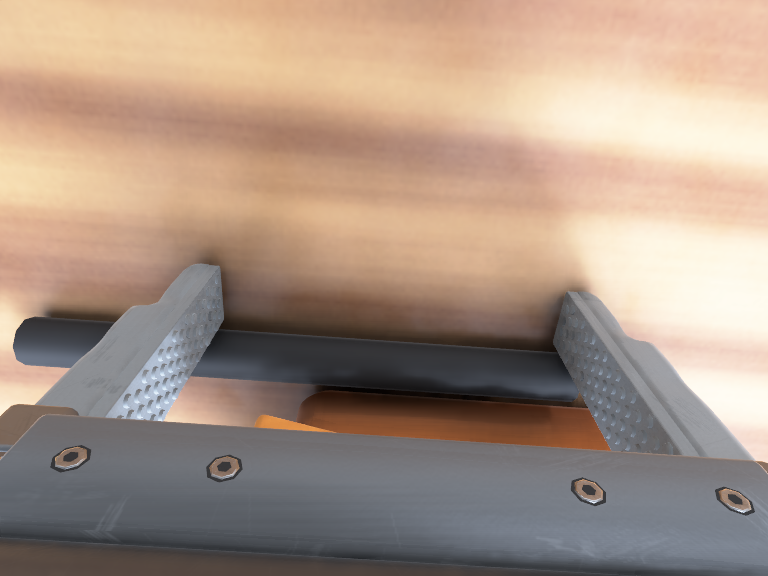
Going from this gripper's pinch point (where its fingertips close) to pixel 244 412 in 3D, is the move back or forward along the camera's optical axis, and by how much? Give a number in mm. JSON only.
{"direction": "forward", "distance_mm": 22}

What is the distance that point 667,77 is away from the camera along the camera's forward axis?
134 mm

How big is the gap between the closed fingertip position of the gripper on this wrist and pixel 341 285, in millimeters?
18

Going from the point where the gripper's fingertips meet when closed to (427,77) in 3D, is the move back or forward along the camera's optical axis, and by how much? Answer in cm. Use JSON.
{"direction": "back", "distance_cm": 2.9}

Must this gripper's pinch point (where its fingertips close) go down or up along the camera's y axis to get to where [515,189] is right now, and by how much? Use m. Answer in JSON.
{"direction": "up", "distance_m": 0.035}

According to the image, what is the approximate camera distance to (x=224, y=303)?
166 mm

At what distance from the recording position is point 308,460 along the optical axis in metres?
0.071

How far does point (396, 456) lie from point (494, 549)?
18 mm

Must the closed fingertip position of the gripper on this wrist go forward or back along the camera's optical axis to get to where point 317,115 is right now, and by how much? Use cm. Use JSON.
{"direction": "back", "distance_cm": 2.4}

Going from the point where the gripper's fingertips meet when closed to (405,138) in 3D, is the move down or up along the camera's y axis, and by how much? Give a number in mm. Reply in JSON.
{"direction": "up", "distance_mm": 48}

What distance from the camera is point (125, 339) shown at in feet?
0.380

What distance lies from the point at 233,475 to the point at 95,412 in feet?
0.145

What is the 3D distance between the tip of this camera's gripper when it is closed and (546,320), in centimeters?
5.2

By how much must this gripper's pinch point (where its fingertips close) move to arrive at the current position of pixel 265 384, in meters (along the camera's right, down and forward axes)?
(-0.046, 0.029, 0.017)

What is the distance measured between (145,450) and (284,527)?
24 millimetres

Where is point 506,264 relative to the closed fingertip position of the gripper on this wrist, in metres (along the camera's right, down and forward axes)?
(0.036, -0.013, -0.005)

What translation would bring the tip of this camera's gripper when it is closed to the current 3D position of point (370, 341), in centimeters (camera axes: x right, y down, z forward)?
(-0.7, 1.2, 0.1)

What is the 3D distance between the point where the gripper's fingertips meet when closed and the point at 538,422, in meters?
0.064

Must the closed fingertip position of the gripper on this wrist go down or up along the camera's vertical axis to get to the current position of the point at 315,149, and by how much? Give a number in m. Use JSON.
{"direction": "up", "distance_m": 0.046}

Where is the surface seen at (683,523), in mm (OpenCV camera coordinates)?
(40, 31, 66)
